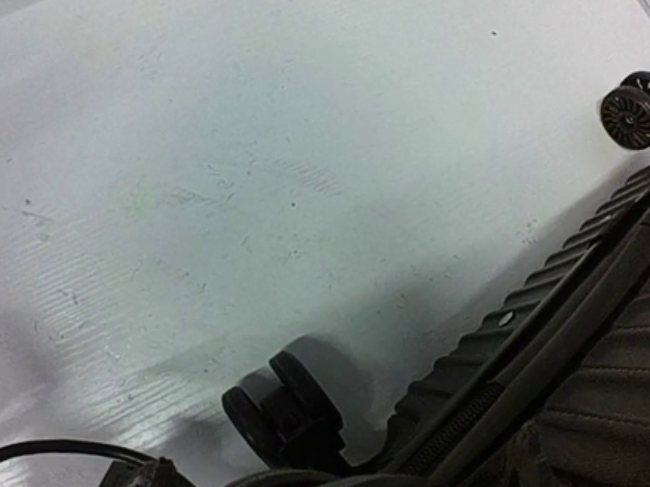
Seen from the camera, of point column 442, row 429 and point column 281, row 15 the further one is point column 281, row 15.
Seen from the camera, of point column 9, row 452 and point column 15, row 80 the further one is point column 15, row 80.
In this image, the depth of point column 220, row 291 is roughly 288 mm.
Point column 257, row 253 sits 296 mm from the camera.
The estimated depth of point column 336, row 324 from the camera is 295 mm.
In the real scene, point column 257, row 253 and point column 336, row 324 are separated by 62 mm, point to point.
